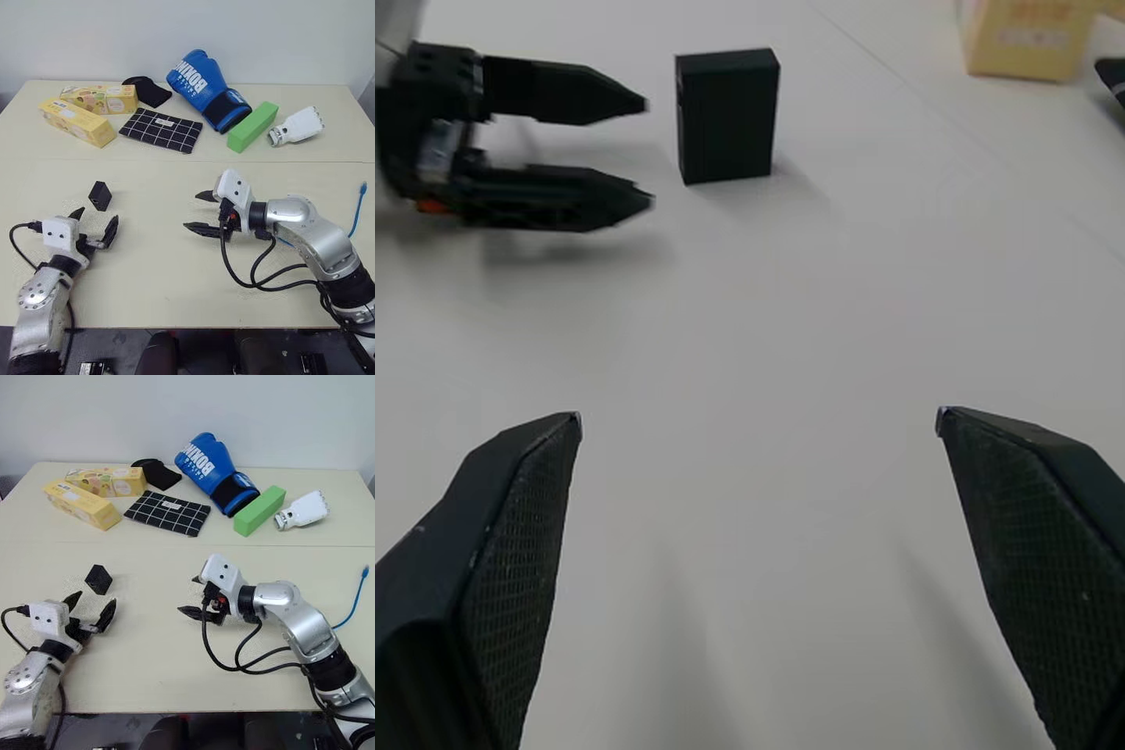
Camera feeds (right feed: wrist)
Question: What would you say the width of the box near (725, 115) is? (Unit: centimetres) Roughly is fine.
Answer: approximately 5 centimetres

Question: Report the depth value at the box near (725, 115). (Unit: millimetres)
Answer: approximately 286 millimetres

